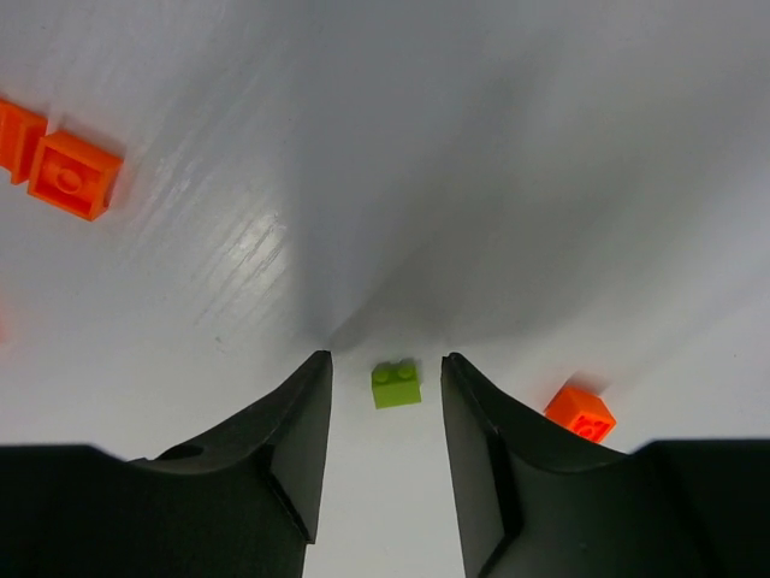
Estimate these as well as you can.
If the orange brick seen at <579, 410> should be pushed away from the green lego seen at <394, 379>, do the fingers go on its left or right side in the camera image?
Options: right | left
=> left
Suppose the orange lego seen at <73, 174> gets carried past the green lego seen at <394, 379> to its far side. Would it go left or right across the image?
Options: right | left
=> right
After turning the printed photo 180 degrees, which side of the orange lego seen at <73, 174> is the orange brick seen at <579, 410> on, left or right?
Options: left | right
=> left
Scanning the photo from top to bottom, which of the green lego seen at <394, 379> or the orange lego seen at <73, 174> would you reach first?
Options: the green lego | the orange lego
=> the orange lego
